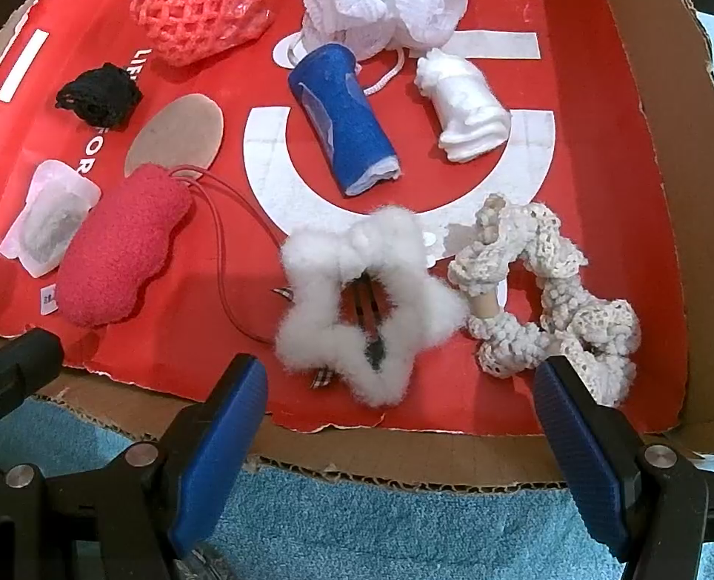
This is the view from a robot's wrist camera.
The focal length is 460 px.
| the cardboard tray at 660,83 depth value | 11.8 cm. |
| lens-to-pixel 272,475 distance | 15.1 cm. |
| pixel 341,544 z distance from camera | 13.9 cm. |
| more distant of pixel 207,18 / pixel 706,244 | Pixel 207,18. |
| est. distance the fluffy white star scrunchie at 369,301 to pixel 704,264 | 10.5 cm. |
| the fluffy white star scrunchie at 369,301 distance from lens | 15.1 cm. |
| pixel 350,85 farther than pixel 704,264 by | 7.5 cm. |
